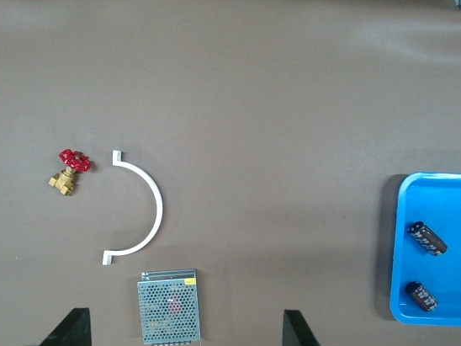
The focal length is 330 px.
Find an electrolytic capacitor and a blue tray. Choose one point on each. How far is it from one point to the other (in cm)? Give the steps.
Electrolytic capacitor: at (426, 237), depth ~ 55.8 cm
Blue tray: at (438, 199), depth ~ 57.7 cm
Offset across the image ~ 7.5 cm
Depth offset = 57.7 - 55.8 = 1.9 cm
Distance = sqrt(offset across the image**2 + depth offset**2) = sqrt(7.5**2 + 1.9**2) = 7.7 cm
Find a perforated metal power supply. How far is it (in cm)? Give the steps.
Pixel: (167, 292)
Edges: (166, 271), (171, 344)
Apparent size = sqrt((171 - 166)**2 + (344 - 271)**2) = 73 px
Physical size ~ 12.4 cm
Distance from the camera = focal length * physical size / apparent size = 330 * 12.4 / 73 = 56.1 cm
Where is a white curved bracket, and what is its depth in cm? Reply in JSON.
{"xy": [117, 154], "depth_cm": 55.0}
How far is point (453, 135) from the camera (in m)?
0.574
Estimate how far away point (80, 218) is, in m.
0.578
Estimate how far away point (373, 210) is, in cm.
58.1
